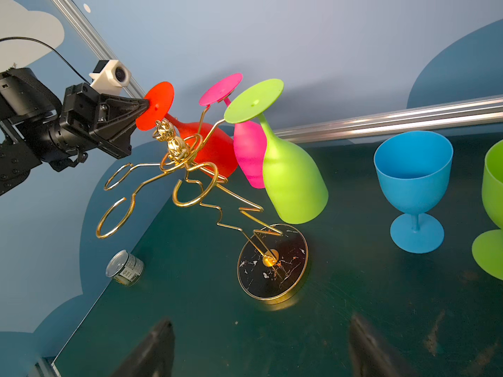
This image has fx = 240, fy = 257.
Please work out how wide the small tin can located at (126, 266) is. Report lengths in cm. 9.4 cm
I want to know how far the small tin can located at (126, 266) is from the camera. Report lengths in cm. 64.2 cm
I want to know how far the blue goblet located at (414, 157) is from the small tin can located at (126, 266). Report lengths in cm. 69.4 cm
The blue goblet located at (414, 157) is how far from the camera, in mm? 335 mm
